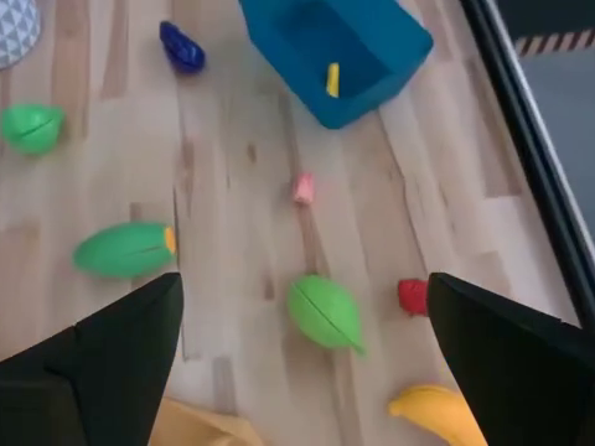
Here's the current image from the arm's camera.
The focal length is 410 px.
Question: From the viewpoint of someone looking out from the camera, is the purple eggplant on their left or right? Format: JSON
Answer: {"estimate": "left"}

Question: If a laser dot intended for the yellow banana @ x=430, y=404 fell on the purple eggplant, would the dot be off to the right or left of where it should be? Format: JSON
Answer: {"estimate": "left"}

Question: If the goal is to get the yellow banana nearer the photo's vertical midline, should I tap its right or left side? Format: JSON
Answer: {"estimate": "right"}

